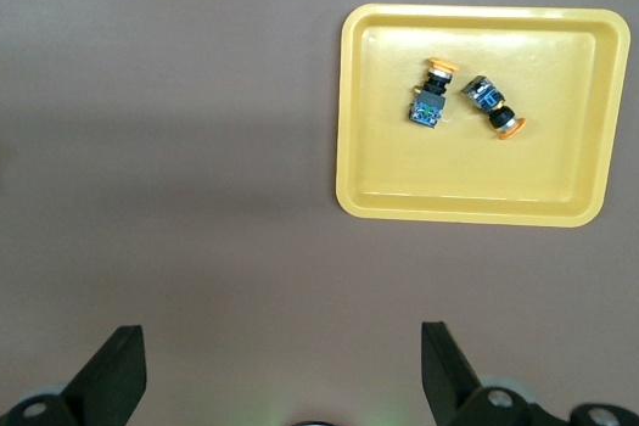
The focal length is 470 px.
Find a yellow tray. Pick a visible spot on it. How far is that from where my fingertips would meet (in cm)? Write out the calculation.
Where the fingertips would meet: pixel (283, 331), depth ~ 16.4 cm
Yellow tray: pixel (553, 60), depth ~ 56.9 cm
Ahead = object depth - fingertip depth = 56.9 - 16.4 = 40.5 cm
Right of the fingertips ~ 30.1 cm
Down from the fingertips ~ -18.1 cm
Distance = sqrt(ahead**2 + right**2 + down**2) = sqrt(40.5**2 + 30.1**2 + (-18.1)**2) = 53.6 cm
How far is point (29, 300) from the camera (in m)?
0.70
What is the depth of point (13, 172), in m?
0.66
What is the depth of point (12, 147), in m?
0.65
